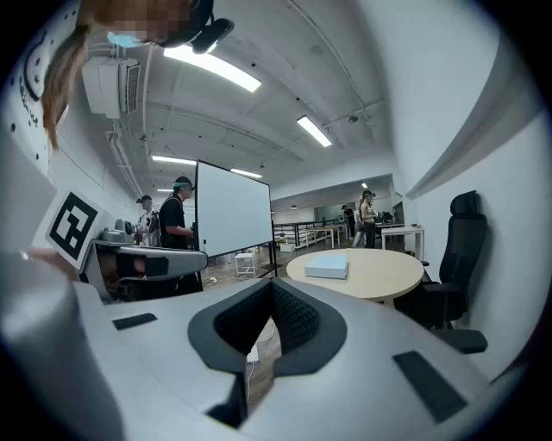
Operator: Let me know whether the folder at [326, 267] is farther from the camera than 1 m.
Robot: No.
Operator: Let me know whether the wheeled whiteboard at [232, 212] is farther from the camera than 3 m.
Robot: No.
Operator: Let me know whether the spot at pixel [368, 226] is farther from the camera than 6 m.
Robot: No.
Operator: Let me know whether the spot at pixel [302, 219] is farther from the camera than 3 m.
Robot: Yes.
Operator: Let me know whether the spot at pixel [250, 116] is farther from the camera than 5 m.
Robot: No.
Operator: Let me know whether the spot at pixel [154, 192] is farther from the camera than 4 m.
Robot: Yes.
